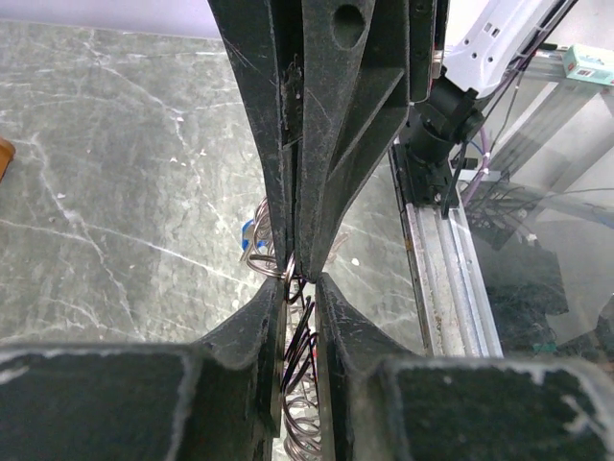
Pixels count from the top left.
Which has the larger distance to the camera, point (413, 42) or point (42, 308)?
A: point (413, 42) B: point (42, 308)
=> B
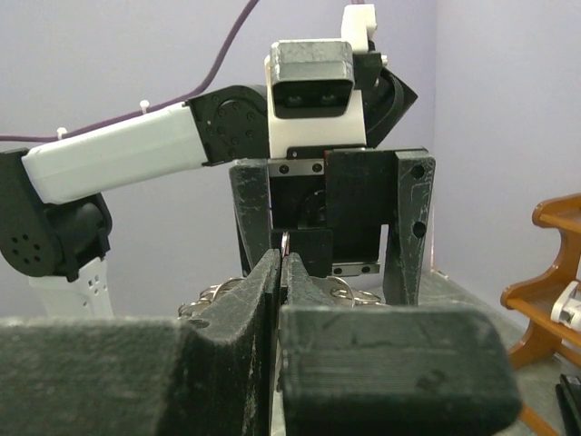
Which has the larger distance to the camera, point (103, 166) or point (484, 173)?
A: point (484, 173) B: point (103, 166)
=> A
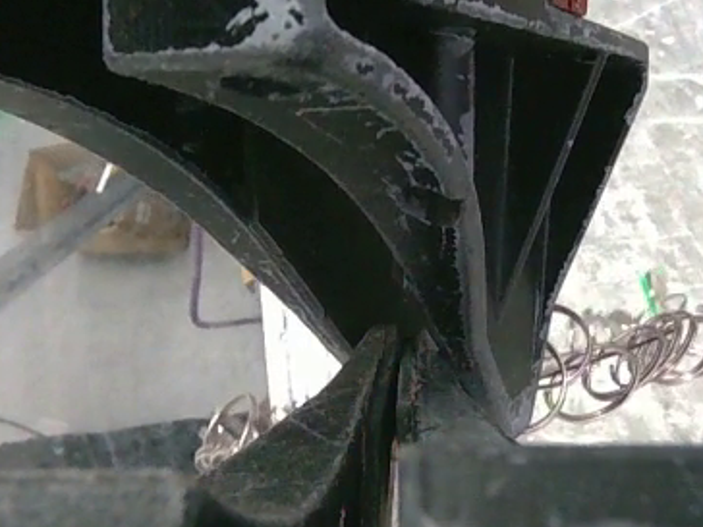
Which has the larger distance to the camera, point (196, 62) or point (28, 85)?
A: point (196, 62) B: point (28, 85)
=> B
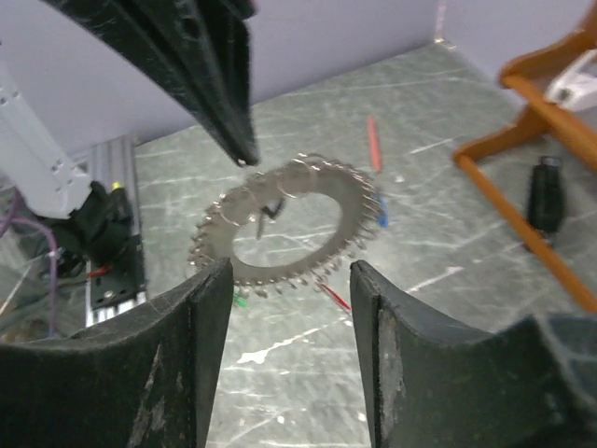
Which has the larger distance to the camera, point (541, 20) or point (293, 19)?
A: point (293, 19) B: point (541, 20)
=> A
